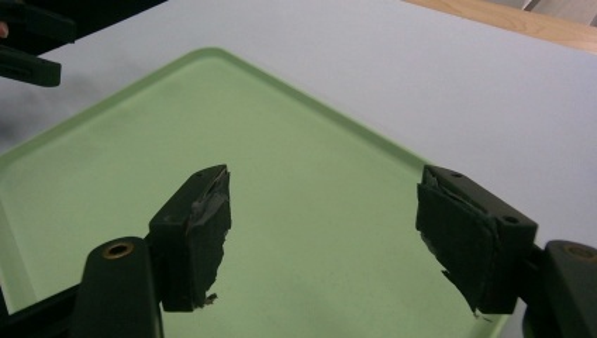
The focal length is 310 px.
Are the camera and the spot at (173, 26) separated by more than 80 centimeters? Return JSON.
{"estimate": false}
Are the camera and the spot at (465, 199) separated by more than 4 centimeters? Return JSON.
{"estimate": true}
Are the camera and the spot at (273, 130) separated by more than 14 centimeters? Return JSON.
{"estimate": true}
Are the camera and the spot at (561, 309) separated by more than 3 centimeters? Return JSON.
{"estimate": true}
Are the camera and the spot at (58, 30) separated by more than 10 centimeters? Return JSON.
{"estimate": true}
